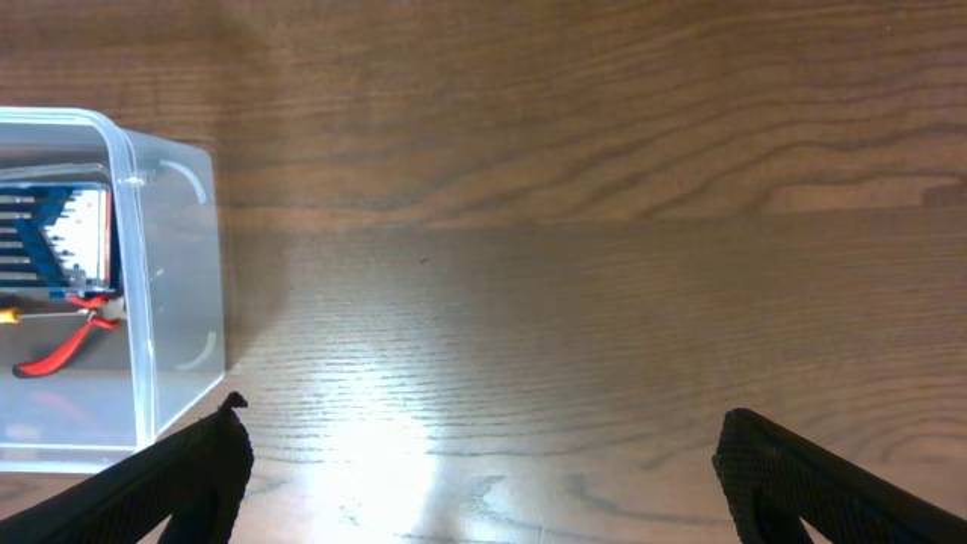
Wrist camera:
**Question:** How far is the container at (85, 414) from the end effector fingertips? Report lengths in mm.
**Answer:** 395 mm.

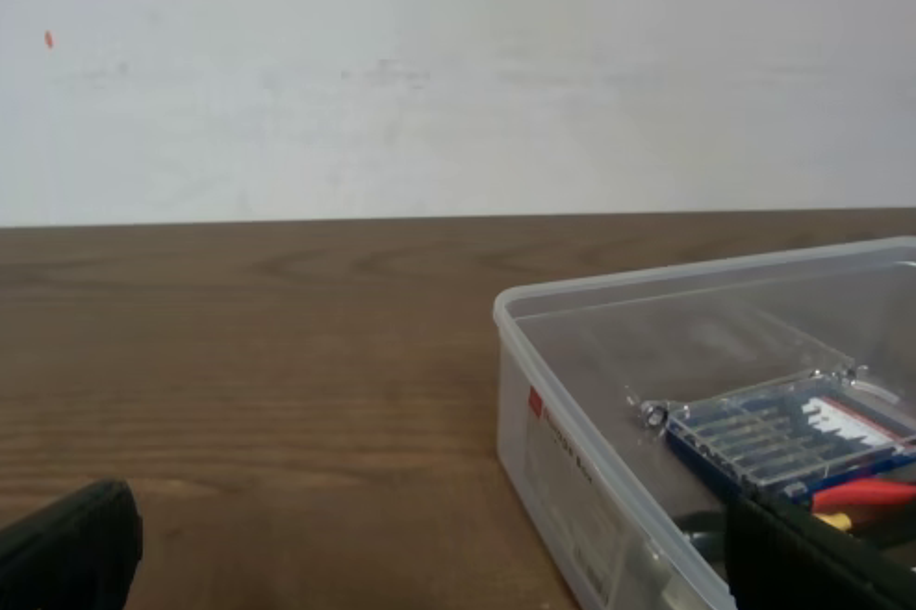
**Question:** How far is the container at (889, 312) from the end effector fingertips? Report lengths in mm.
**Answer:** 436 mm.

